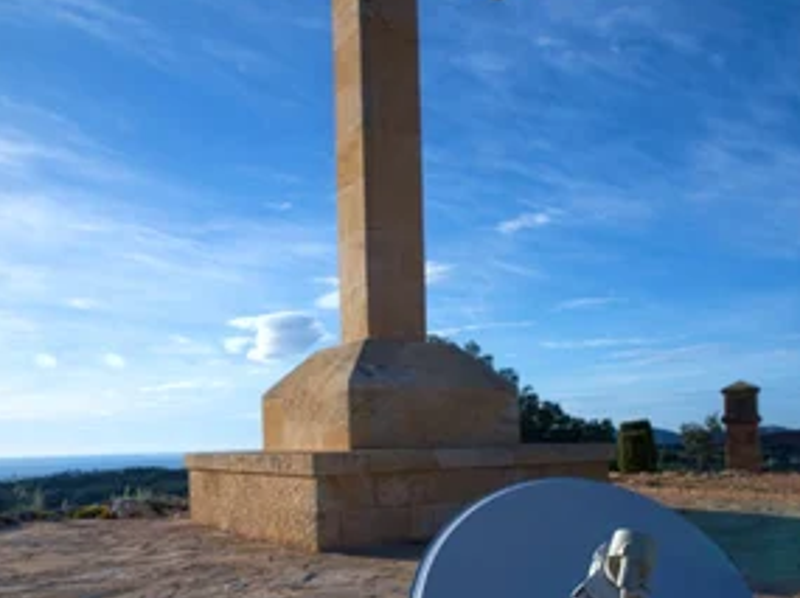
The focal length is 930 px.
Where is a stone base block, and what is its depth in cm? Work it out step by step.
Position in the image: (366, 489)
Opposite edges: (192, 506), (607, 467)
Size in the image = √((607 − 192)² + (506 − 467)²) = 417 px
Physical size ≈ 219.8 cm
Distance from the camera = focal length × physical size / size in the image = 930 × 219.8 / 417 = 490.2 cm
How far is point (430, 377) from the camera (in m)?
5.008
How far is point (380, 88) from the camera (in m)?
5.064
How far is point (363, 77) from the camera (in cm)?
501.8
